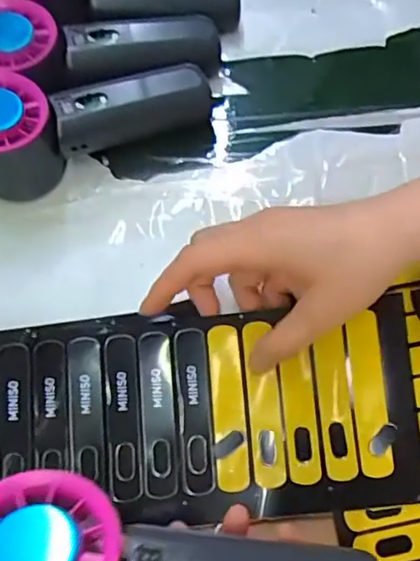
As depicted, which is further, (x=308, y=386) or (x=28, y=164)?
(x=28, y=164)

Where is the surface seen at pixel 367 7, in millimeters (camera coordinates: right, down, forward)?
(124, -204, 445)

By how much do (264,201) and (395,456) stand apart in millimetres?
195

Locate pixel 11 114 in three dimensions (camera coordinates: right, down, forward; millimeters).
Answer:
(-110, -91, 353)

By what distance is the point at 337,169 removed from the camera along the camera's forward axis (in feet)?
1.261

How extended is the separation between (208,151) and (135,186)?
0.054m

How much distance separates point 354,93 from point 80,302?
240mm

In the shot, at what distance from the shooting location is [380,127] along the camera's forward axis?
1.293 feet

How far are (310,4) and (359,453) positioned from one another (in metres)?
0.336

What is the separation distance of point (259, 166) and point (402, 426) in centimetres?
19.8

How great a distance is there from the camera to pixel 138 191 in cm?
39.7

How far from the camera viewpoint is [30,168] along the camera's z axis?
385 mm

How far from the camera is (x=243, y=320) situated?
0.317 metres

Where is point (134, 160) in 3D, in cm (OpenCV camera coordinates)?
(-4.7, -7.6, 39.3)

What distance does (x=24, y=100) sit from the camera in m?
0.358

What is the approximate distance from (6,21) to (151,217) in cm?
13.9

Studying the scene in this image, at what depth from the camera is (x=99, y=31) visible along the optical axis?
0.394 meters

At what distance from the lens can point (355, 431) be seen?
0.953 ft

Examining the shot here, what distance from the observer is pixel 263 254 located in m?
0.274
